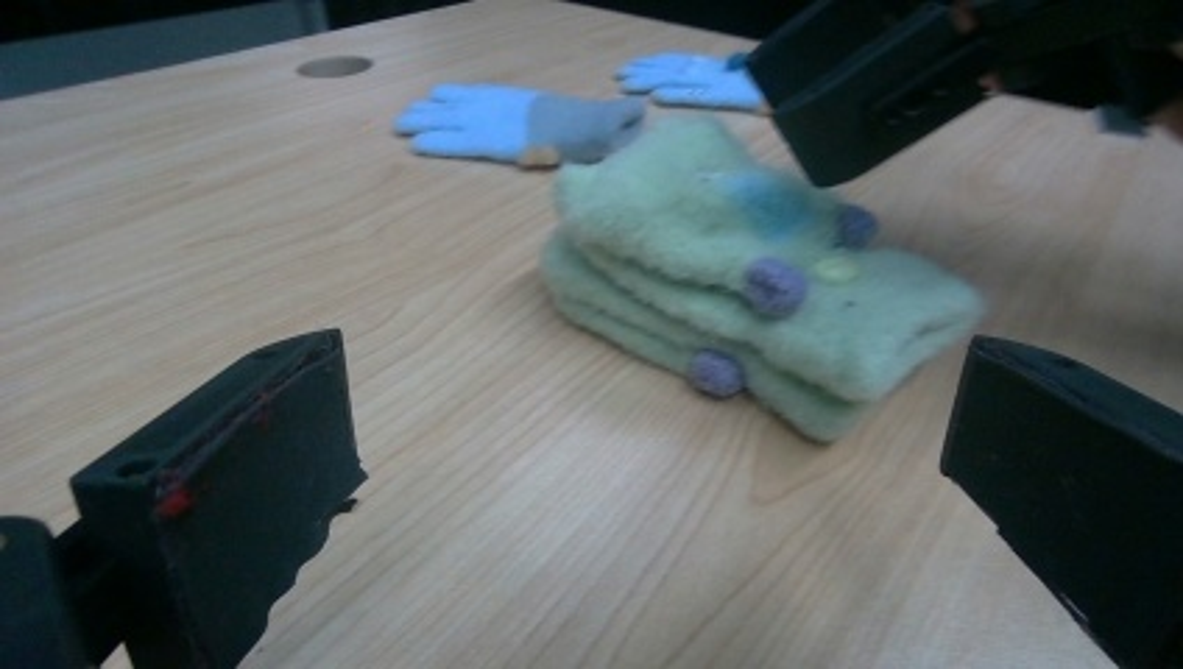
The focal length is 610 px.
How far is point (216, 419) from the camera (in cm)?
6.3
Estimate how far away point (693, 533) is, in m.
0.141
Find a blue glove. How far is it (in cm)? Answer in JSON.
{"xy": [687, 79], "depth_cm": 36.8}
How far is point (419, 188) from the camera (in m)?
0.273
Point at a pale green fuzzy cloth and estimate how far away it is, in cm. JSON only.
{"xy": [679, 213], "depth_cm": 16.7}
